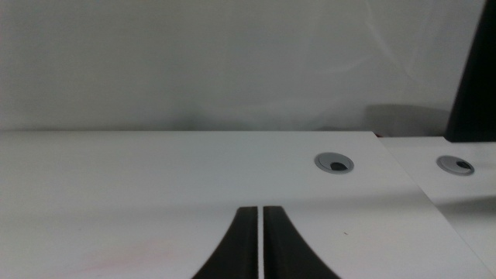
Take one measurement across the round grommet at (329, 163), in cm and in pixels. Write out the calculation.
Actual span ≈ 5.7 cm
Endpoints: (315, 163), (353, 163)
Apparent span = 353 − 315 = 38 px
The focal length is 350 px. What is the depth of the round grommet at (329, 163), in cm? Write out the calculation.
Depth = focal length × actual span ÷ apparent span = 350 × 5.7 ÷ 38 = 52.5 cm
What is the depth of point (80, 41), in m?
0.506
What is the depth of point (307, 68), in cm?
59.5
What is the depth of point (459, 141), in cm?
42.8
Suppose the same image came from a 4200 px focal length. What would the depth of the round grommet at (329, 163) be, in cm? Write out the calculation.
Depth = focal length × actual span ÷ apparent span = 4200 × 5.7 ÷ 38 = 630.0 cm
